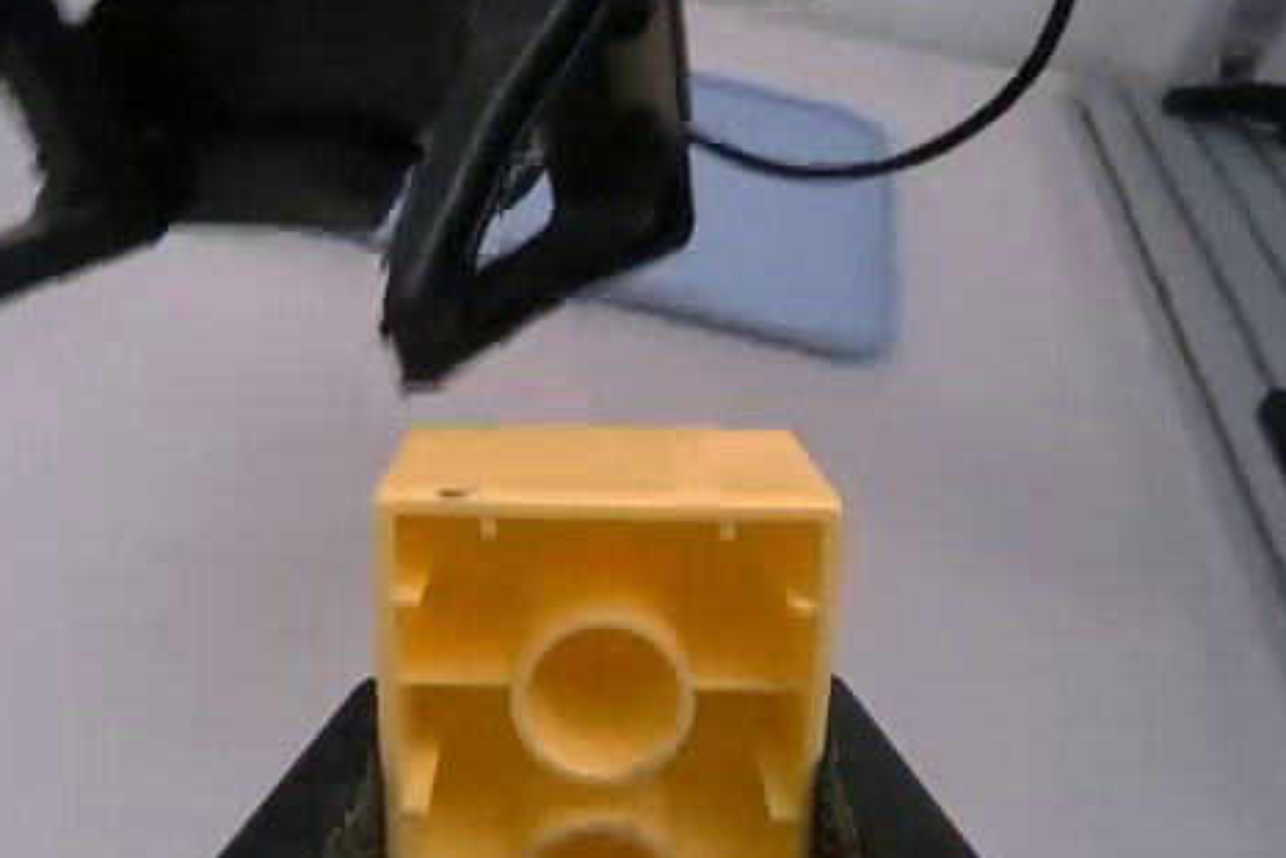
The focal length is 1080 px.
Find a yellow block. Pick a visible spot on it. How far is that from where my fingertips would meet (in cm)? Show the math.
Where the fingertips would meet: at (572, 743), depth ≈ 9.5 cm
Yellow block: at (608, 605), depth ≈ 7.3 cm
Ahead = object depth − fingertip depth = 7.3 − 9.5 = -2.2 cm
Right of the fingertips ≈ 0.2 cm
Down from the fingertips ≈ -1.7 cm
Straight-line distance = √(ahead² + right² + down²) = √((-2.2)² + 0.2² + (-1.7)²) = 2.8 cm
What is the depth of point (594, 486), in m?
0.07
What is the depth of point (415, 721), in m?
0.08
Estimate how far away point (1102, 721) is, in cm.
38.6
